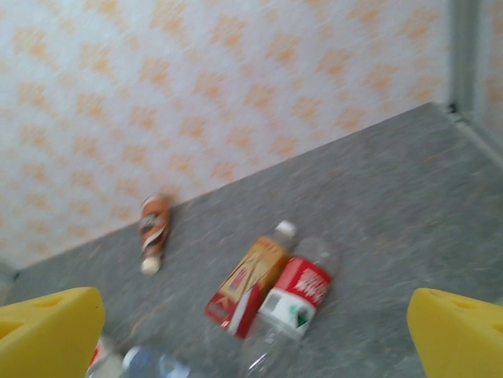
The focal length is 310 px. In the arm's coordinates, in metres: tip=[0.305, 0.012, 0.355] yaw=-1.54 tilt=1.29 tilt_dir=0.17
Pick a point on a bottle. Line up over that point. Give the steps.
Bottle: pixel (287, 311)
Spot straight below the gripper: below the picture
Offset right in the picture: about -0.088 m
Offset up in the picture: about 0.126 m
Picture right, in the arm's axes = (cos(yaw), sin(yaw)) = (cos(-1.54), sin(-1.54)) = (0.031, -1.000)
Picture up, in the arm's axes = (-sin(yaw), cos(yaw)) = (1.000, 0.031)
Move = offset right * picture right + offset up * picture up = -0.088 * (0.031, -1.000) + 0.126 * (1.000, 0.031) = (0.123, 0.092) m
Target = tip + move = (0.305, 0.012) + (0.123, 0.092) = (0.428, 0.104) m
Length of the move = sqrt(0.123^2 + 0.092^2) = 0.154 m
Already lined up (within 0.02 m)? 0.154 >= 0.02, so no
